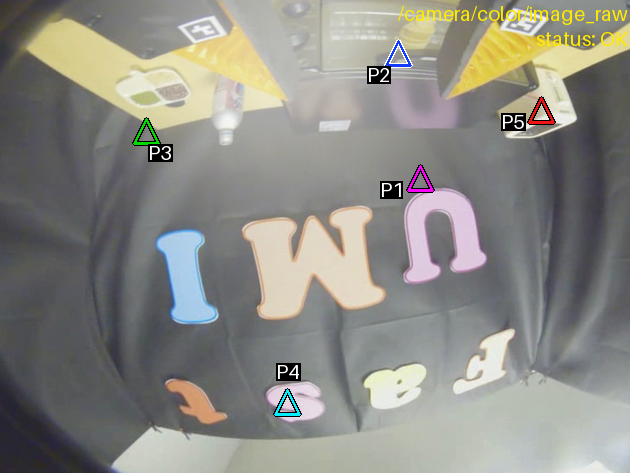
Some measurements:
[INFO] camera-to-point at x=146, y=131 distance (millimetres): 713
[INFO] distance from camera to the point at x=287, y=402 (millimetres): 804
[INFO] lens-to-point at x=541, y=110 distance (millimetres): 415
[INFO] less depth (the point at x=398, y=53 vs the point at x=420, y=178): point at x=398, y=53
